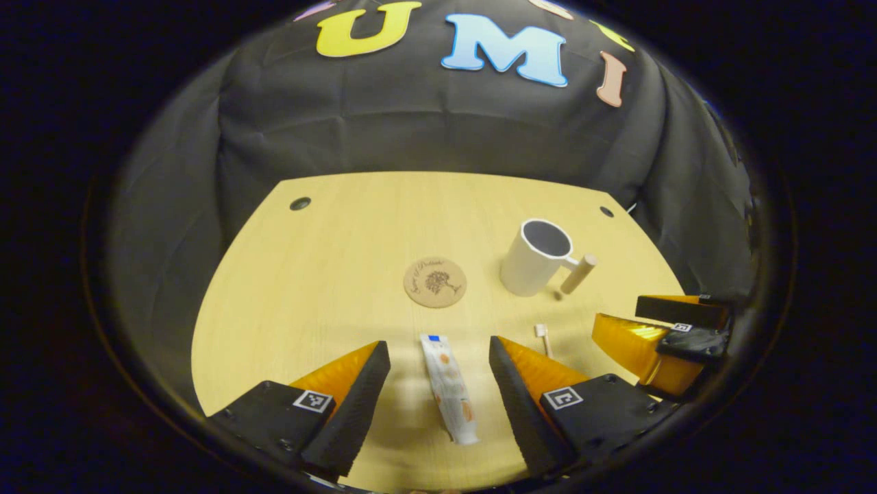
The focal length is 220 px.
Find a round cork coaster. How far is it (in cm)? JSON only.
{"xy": [434, 283], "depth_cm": 33.8}
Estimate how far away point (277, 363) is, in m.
0.20
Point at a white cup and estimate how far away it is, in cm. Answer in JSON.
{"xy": [528, 252], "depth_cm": 27.0}
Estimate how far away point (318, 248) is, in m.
0.36
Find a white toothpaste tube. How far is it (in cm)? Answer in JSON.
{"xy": [449, 386], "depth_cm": 21.3}
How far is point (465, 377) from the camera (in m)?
0.24
